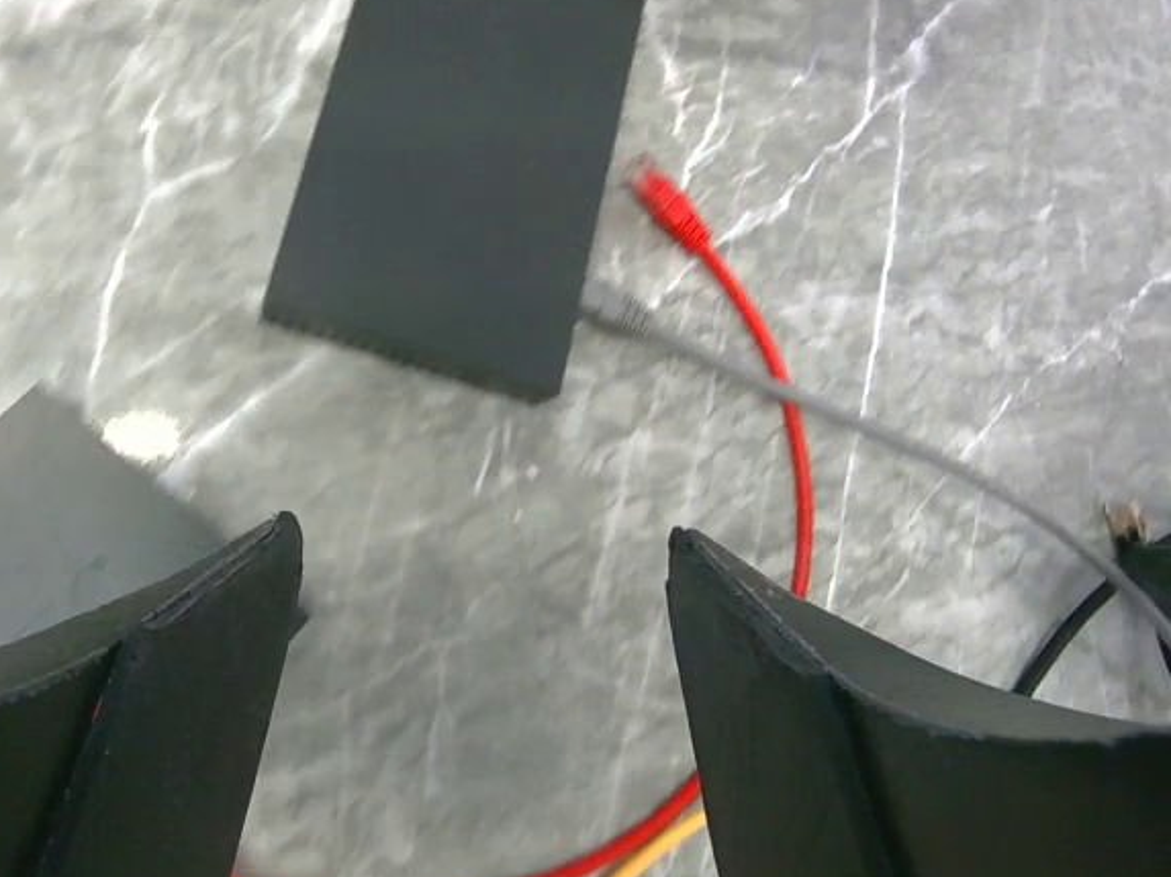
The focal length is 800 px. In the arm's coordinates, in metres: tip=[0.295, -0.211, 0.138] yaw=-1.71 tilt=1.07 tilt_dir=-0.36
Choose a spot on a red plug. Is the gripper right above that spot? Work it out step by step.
Red plug: pixel (671, 203)
Where the gripper would land: (359, 553)
Gap right in the picture ≈ 0.110 m
Gap up in the picture ≈ 0.135 m
Picture right, in the arm's axes = (cos(yaw), sin(yaw)) = (cos(-1.71), sin(-1.71)) = (-0.139, -0.990)
Picture up, in the arm's axes = (-sin(yaw), cos(yaw)) = (0.990, -0.139)
Move = gap right × picture right + gap up × picture up = 0.110 × (-0.139, -0.990) + 0.135 × (0.990, -0.139) = (0.118, -0.128) m
New position = tip + move = (0.295, -0.211) + (0.118, -0.128) = (0.413, -0.339) m
Distance to move = √(0.118² + (-0.128)²) = 0.174 m
Lined up (within 0.02 m)? 0.174 ≥ 0.02, so no
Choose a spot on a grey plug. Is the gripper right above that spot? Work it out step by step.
Grey plug: pixel (616, 315)
Where the gripper would land: (359, 553)
Gap right in the picture ≈ 0.086 m
Gap up in the picture ≈ 0.086 m
Picture right, in the arm's axes = (cos(yaw), sin(yaw)) = (cos(-1.71), sin(-1.71)) = (-0.139, -0.990)
Picture up, in the arm's axes = (-sin(yaw), cos(yaw)) = (0.990, -0.139)
Move = gap right × picture right + gap up × picture up = 0.086 × (-0.139, -0.990) + 0.086 × (0.990, -0.139) = (0.073, -0.097) m
New position = tip + move = (0.295, -0.211) + (0.073, -0.097) = (0.368, -0.308) m
Distance to move = √(0.073² + (-0.097)²) = 0.121 m
Lined up (within 0.02 m)? 0.121 ≥ 0.02, so no
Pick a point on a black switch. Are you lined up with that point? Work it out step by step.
Black switch: pixel (456, 168)
Where the gripper would land: (359, 553)
Gap right in the picture ≈ 0.022 m
Gap up in the picture ≈ 0.125 m
Picture right, in the arm's axes = (cos(yaw), sin(yaw)) = (cos(-1.71), sin(-1.71)) = (-0.139, -0.990)
Picture up, in the arm's axes = (-sin(yaw), cos(yaw)) = (0.990, -0.139)
Move = gap right × picture right + gap up × picture up = 0.022 × (-0.139, -0.990) + 0.125 × (0.990, -0.139) = (0.121, -0.039) m
New position = tip + move = (0.295, -0.211) + (0.121, -0.039) = (0.416, -0.250) m
Distance to move = √(0.121² + (-0.039)²) = 0.127 m
Lined up (within 0.02 m)? 0.127 ≥ 0.02, so no
